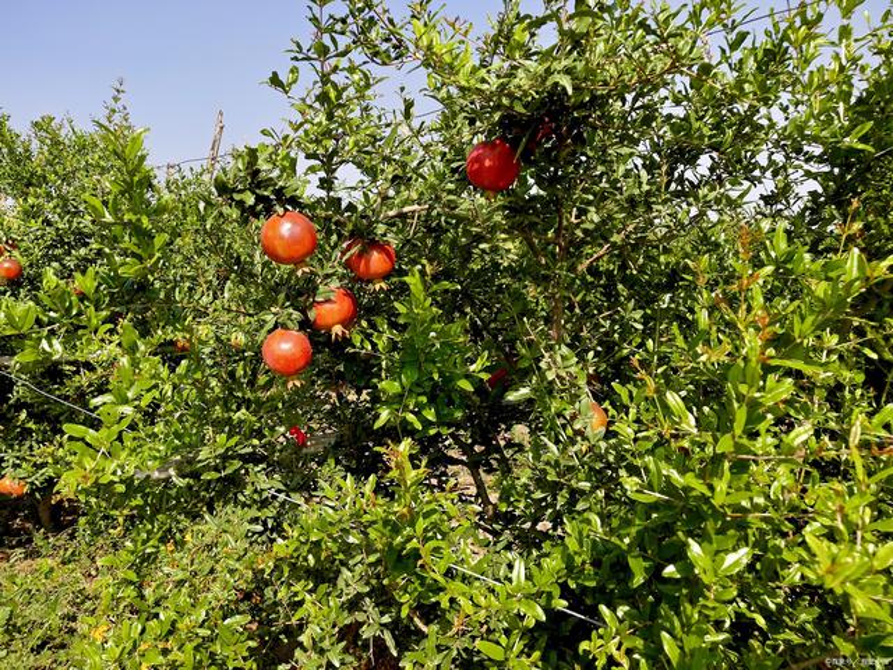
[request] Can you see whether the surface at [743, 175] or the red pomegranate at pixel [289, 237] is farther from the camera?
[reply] the surface at [743, 175]
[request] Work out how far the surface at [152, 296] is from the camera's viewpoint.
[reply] 1067 millimetres
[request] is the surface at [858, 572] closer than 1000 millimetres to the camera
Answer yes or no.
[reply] yes
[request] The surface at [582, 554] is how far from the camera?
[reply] 871 millimetres
